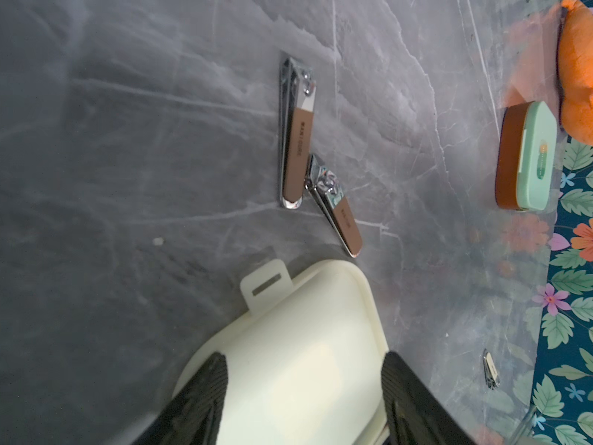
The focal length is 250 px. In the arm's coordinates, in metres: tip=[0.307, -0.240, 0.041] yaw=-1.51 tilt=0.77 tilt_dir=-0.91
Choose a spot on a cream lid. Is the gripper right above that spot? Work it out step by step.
Cream lid: at (312, 307)
Where the gripper would land: (274, 337)
Error right in the image: about 0.022 m
Error up in the image: about 0.008 m
Image right, in the arm's axes = (cos(yaw), sin(yaw)) = (cos(-1.51), sin(-1.51)) = (0.061, -0.998)
Image up, in the arm's axes = (-sin(yaw), cos(yaw)) = (0.998, 0.061)
Move = error right * image right + error up * image up = 0.022 * (0.061, -0.998) + 0.008 * (0.998, 0.061) = (0.009, -0.021) m
Goal = tip + move = (0.307, -0.240) + (0.009, -0.021) = (0.316, -0.261) m
Distance to move = sqrt(0.009^2 + (-0.021)^2) = 0.023 m
Lined up (within 0.02 m)? 0.023 >= 0.02, so no
